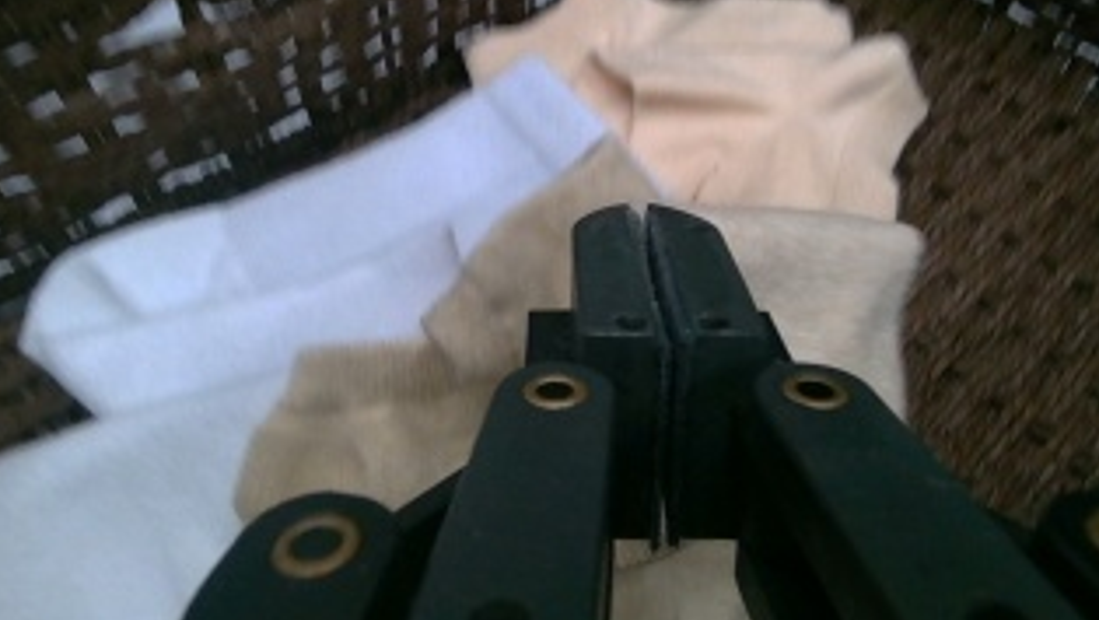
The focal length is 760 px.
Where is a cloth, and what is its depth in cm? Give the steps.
Position in the image: (764, 110)
Endpoints: (469, 64), (921, 117)
Span in pixels = √((921 - 469)² + (117 - 64)²) = 455 px
Actual span ≈ 13.7 cm
Depth = focal length × actual span / span in pixels = 760 × 13.7 / 455 = 22.9 cm
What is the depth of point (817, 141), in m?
0.212
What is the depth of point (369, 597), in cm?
5.1
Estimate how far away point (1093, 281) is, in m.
0.211
